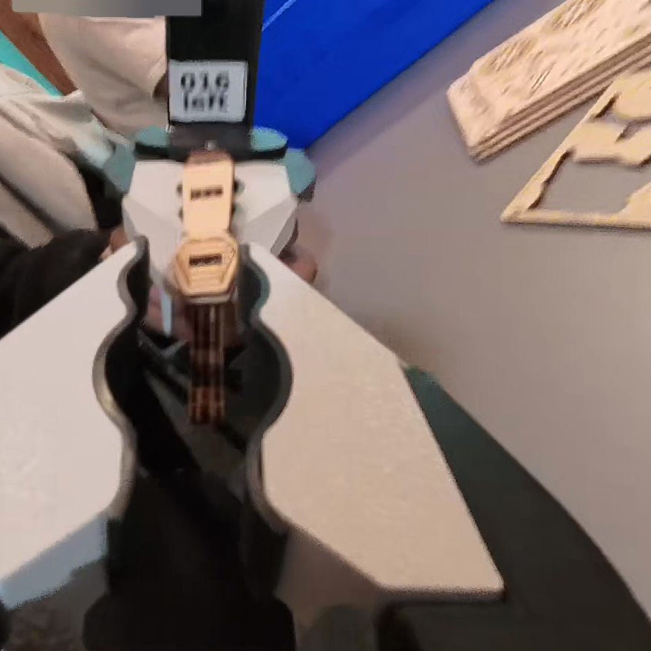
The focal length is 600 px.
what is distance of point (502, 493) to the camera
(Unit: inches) Approximately 3.2 in.
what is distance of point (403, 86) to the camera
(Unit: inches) Approximately 19.0 in.
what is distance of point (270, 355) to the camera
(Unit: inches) Approximately 4.0 in.
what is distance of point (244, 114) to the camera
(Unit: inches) Approximately 11.7 in.
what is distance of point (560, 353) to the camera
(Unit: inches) Approximately 8.8 in.
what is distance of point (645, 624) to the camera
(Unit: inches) Approximately 2.8 in.
